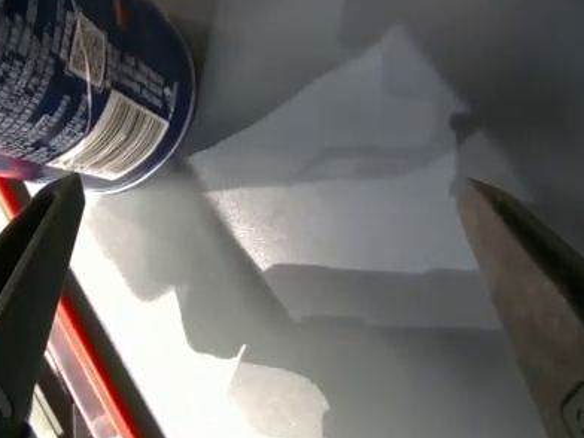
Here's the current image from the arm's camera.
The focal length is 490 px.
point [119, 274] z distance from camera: 0.167 m
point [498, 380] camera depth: 0.148 m
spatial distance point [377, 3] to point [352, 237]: 0.078 m
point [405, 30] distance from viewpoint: 0.161 m
